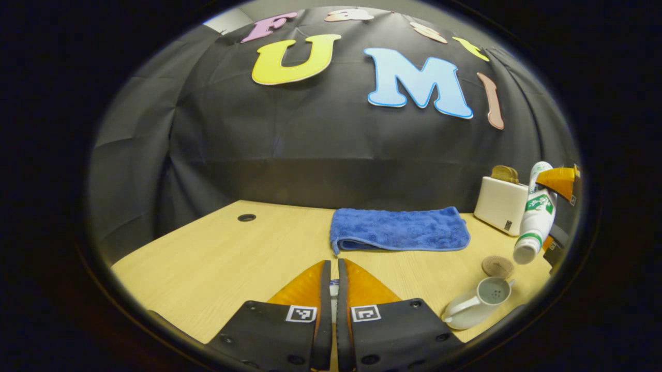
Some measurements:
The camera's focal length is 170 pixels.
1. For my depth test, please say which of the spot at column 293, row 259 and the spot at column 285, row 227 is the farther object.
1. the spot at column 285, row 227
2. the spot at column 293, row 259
1. the spot at column 285, row 227
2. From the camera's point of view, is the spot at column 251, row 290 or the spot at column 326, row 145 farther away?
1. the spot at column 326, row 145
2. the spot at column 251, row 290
1. the spot at column 326, row 145
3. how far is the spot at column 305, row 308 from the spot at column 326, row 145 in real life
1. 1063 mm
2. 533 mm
2. 533 mm
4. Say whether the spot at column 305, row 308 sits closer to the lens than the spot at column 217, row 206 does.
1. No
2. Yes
2. Yes
